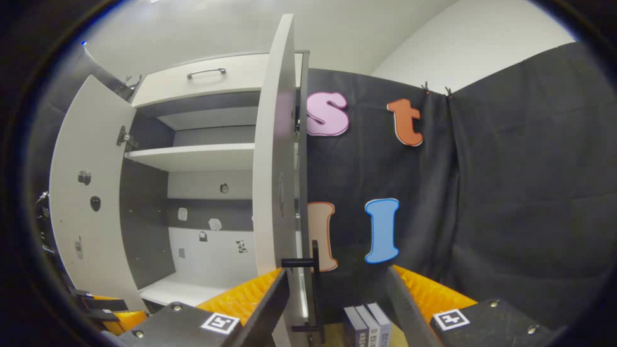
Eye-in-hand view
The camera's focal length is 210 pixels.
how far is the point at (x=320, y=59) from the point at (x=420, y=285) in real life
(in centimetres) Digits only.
239.6
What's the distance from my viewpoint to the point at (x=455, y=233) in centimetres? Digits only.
67.3
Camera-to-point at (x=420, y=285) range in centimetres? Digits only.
9.4
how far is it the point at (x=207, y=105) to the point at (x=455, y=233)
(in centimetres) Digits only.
107.0
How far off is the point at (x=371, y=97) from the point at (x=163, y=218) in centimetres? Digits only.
102.0
